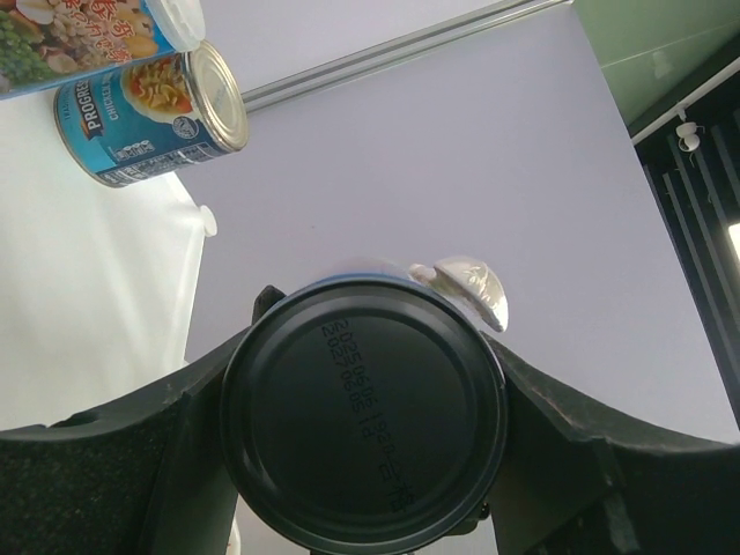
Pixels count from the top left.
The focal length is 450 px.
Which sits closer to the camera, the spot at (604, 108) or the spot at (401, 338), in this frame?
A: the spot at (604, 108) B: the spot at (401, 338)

B: the spot at (401, 338)

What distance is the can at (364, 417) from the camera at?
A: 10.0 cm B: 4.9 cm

A: 10.0 cm

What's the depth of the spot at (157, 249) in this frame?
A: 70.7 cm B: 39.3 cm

B: 39.3 cm

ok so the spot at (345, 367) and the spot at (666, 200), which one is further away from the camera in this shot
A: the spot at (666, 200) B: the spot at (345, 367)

A: the spot at (666, 200)

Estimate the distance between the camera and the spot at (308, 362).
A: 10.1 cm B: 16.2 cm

A: 10.1 cm

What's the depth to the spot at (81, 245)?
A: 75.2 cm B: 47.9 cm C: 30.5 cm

C: 30.5 cm

